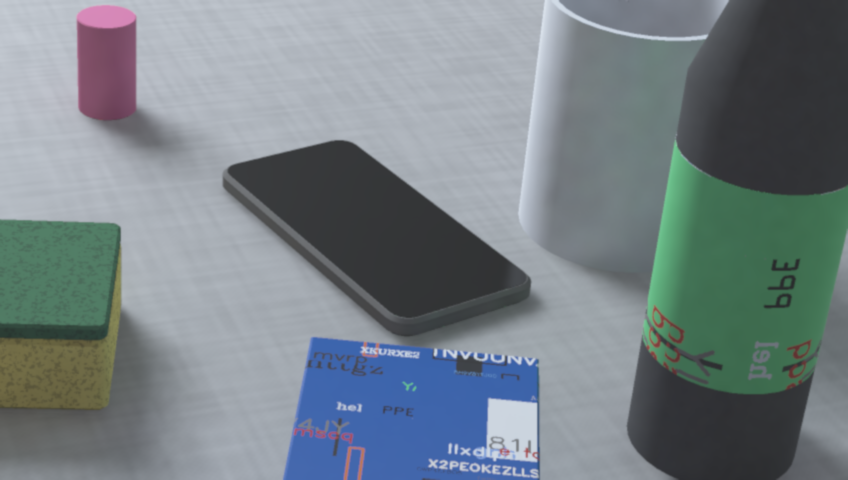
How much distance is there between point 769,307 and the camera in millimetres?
571

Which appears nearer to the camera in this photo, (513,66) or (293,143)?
(293,143)

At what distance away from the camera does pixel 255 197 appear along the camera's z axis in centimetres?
74.1

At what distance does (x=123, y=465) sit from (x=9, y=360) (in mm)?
54

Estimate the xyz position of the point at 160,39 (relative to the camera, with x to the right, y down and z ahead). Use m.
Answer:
(-0.132, -0.100, 0.889)

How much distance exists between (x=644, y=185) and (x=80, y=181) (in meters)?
0.24

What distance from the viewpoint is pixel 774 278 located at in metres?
0.56

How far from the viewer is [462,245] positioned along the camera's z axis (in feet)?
2.36

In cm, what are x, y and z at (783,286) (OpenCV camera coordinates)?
(11.5, 1.5, 56.7)

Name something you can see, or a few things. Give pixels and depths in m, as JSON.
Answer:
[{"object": "mug", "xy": [607, 125], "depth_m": 0.698}, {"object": "cylinder", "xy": [107, 62], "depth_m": 0.793}]

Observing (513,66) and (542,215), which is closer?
(542,215)

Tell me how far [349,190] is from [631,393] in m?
0.17

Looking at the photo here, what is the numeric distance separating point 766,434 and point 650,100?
153 mm

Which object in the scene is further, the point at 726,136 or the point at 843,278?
the point at 843,278

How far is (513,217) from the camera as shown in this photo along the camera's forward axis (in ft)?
2.50

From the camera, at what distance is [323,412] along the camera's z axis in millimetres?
515

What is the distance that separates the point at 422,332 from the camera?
67.4 centimetres

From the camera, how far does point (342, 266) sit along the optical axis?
69.8 centimetres
